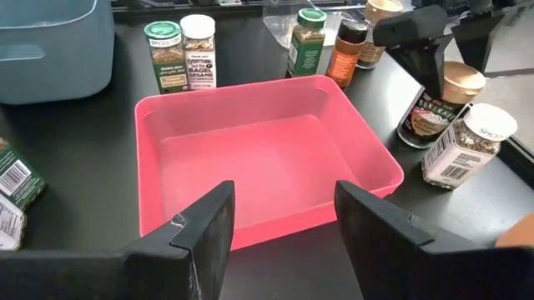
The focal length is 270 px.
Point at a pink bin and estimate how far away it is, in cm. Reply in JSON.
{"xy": [259, 158], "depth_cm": 35.6}
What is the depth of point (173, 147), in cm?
35.5
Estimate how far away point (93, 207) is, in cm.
29.5
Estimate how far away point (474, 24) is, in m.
0.327
